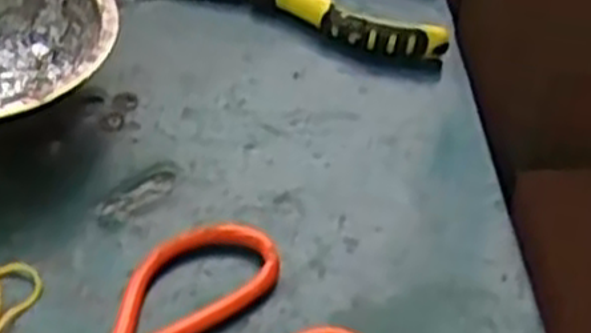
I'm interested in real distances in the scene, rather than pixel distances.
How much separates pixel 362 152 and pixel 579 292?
0.614m

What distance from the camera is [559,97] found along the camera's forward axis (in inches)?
32.51

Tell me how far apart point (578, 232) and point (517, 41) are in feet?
0.641

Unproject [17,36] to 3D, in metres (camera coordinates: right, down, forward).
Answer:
(-0.125, -0.059, 0.426)

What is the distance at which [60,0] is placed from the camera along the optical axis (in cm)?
42.3

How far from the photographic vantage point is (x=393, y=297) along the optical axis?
354 mm

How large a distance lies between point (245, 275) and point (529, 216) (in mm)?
604

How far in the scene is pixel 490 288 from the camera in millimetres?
363

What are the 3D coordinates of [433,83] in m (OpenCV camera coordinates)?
(0.063, -0.038, 0.447)

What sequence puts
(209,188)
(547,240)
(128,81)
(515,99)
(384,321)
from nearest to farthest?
1. (384,321)
2. (209,188)
3. (128,81)
4. (515,99)
5. (547,240)

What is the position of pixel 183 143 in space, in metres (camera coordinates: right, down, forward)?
(-0.047, -0.010, 0.403)

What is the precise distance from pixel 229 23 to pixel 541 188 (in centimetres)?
49.9

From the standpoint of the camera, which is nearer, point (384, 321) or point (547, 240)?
point (384, 321)

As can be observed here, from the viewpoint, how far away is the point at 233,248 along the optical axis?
1.183ft

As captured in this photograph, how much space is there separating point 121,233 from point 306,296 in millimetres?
73

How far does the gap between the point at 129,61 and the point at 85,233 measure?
106mm

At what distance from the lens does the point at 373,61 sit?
0.450 metres

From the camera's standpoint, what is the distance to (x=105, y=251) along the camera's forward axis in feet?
1.168

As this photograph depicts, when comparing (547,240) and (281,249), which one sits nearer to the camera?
(281,249)

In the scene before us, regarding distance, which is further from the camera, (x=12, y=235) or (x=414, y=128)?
(x=414, y=128)

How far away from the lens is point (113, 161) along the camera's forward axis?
390 mm

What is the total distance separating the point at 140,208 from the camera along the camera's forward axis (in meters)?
0.372

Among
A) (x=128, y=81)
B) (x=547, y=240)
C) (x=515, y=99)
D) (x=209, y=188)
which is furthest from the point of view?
(x=547, y=240)
